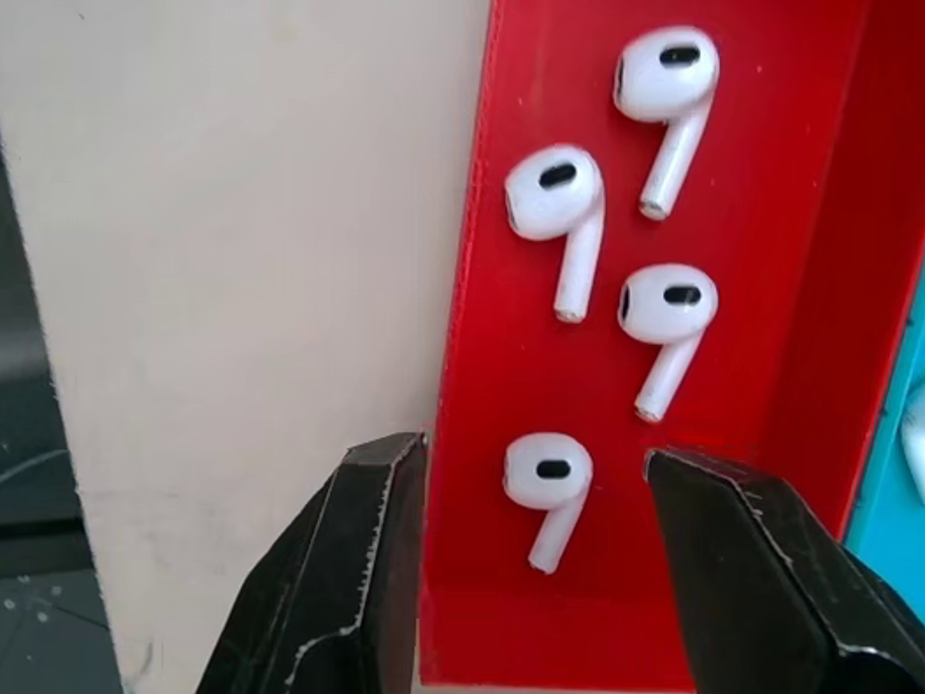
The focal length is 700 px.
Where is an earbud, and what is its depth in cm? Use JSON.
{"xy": [667, 71], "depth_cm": 11.6}
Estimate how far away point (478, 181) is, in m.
0.13
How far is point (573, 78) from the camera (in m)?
0.12
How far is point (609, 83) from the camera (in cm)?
12.6
